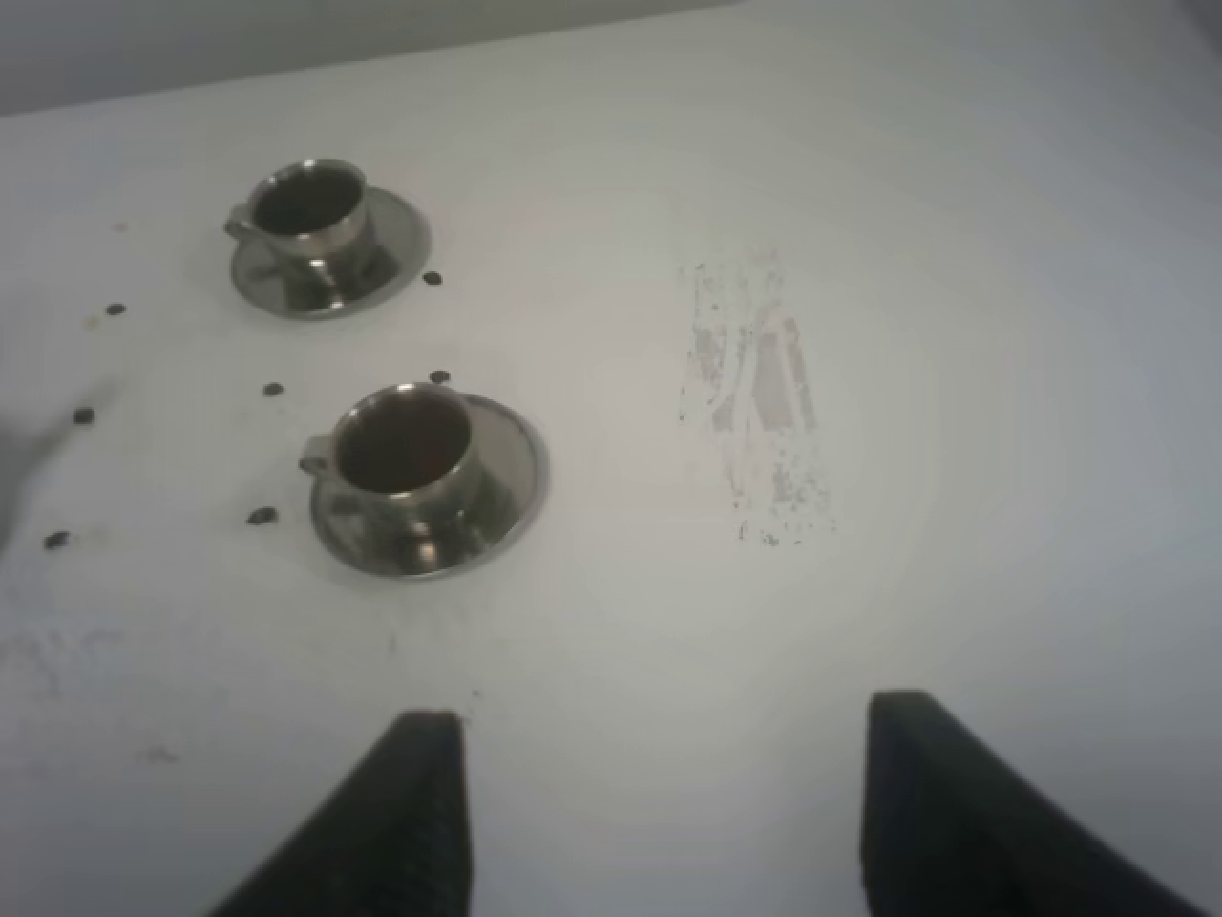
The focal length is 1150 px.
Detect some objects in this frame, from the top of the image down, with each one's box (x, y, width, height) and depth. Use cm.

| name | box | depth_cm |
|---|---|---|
| metal cup | [225, 159, 151, 133] | 55.4 |
| metal saucer | [231, 187, 201, 134] | 57.6 |
| metal cup | [300, 382, 183, 155] | 44.8 |
| metal saucer | [311, 395, 235, 184] | 47.2 |

